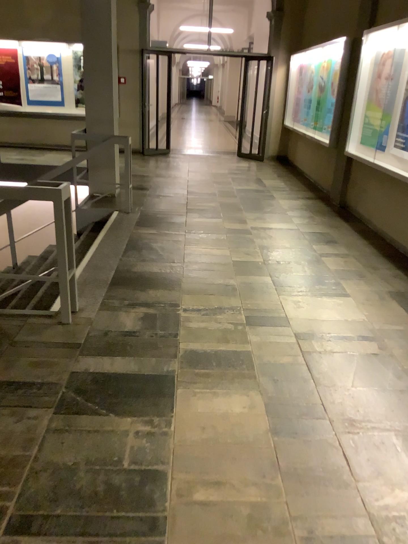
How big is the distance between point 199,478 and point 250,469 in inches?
8.7

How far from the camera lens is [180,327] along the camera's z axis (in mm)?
3000

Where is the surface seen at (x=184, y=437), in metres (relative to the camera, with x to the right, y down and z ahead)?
(-0.08, 0.79, 2.06)

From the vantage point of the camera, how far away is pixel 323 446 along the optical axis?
204 centimetres

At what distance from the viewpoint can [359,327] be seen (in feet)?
10.3

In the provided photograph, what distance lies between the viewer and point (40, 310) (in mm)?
3629

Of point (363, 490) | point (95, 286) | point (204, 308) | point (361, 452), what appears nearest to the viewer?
point (363, 490)

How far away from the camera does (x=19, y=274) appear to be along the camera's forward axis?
4.58 meters

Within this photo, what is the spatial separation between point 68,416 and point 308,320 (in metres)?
1.77

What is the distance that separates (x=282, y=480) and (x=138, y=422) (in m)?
0.71

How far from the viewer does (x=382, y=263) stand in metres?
4.40

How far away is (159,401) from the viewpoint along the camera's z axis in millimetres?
2291

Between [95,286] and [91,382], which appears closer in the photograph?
[91,382]

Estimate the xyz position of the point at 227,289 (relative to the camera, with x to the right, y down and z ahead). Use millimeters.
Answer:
(194, 184, 3609)

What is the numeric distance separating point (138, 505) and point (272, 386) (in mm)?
994

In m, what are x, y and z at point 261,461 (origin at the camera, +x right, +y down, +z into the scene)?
(0.25, 0.84, 1.94)

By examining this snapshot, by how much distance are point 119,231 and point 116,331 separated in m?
2.14

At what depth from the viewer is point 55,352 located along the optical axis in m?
2.64

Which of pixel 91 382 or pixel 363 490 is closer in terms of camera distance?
pixel 363 490

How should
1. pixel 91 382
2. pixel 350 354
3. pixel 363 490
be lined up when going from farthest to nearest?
pixel 350 354 > pixel 91 382 > pixel 363 490

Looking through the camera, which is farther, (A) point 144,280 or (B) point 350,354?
(A) point 144,280

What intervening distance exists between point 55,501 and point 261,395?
44.0 inches

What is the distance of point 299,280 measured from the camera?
3854mm
